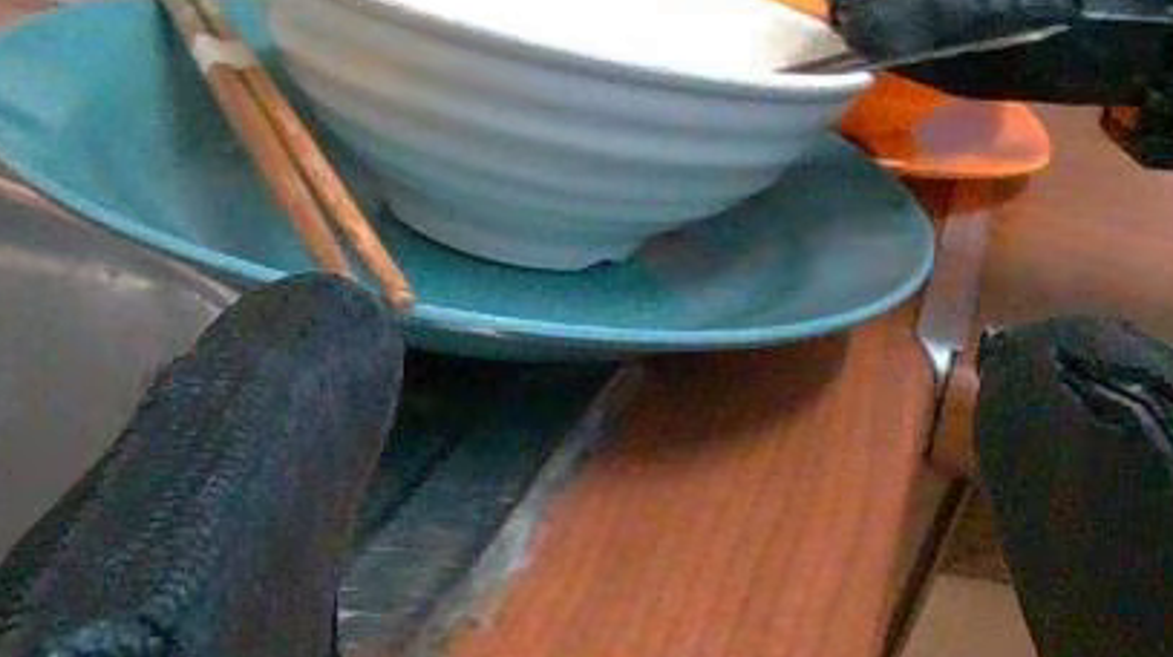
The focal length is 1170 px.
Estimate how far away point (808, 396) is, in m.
0.277
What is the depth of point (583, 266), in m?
0.286
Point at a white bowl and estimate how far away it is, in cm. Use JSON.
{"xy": [554, 99], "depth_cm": 22.7}
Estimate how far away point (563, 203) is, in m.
0.252
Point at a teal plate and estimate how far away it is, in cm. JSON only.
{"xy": [87, 99], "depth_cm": 28.0}
